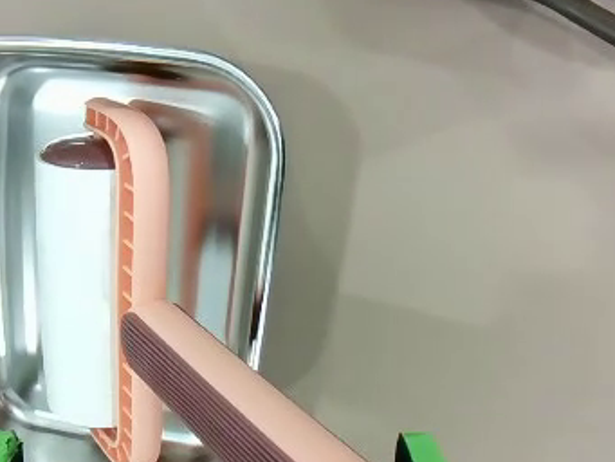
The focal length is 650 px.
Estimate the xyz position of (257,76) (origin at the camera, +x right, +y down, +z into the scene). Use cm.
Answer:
(-1.7, -5.6, 23.2)

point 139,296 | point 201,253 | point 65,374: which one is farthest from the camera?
point 201,253

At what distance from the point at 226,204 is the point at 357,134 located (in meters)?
0.06

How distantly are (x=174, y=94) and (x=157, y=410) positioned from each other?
0.377 feet

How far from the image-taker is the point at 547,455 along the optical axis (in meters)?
0.28

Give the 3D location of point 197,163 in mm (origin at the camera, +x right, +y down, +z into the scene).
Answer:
(-40, -25, 238)

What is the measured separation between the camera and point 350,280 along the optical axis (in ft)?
0.84

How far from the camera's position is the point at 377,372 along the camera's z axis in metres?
0.27

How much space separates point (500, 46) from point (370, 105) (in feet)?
0.18

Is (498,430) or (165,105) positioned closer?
(165,105)

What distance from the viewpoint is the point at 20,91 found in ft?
0.75

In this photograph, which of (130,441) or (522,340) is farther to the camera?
(522,340)

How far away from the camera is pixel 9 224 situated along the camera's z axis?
24.6cm

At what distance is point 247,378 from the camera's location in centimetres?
15.6

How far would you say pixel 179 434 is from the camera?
0.888ft

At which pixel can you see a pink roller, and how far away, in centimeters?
(224,414), 15.0 centimeters

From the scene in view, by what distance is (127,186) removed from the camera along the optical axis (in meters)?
0.19

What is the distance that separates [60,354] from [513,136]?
0.610 ft
